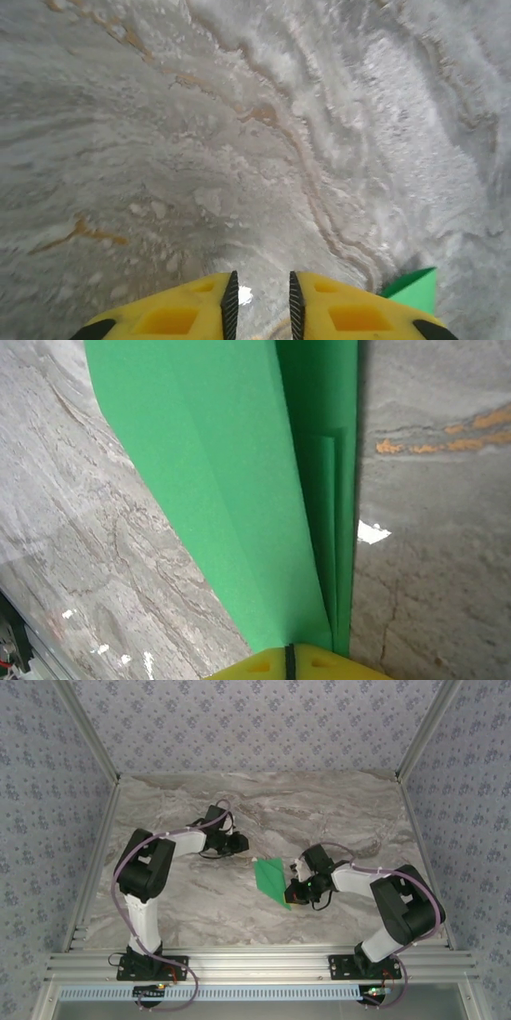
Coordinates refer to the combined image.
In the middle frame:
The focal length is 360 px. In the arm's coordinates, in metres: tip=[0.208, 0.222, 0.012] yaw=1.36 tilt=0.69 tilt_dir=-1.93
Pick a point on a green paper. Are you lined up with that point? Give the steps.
Green paper: pixel (221, 444)
Spot straight below the gripper: (298, 659)
Offset right in the picture: about -0.019 m
Offset up in the picture: about 0.055 m
Picture right, in the arm's axes = (cos(yaw), sin(yaw)) = (cos(1.36), sin(1.36)) = (0.209, 0.978)
Picture up, in the arm's axes = (-sin(yaw), cos(yaw)) = (-0.978, 0.209)
Move = offset right * picture right + offset up * picture up = -0.019 * (0.209, 0.978) + 0.055 * (-0.978, 0.209) = (-0.058, -0.007) m
Target = tip + move = (0.208, 0.222) + (-0.058, -0.007) = (0.150, 0.215) m
Distance to move = sqrt((-0.058)^2 + (-0.007)^2) = 0.058 m
Lined up (within 0.02 m)? 0.058 >= 0.02, so no
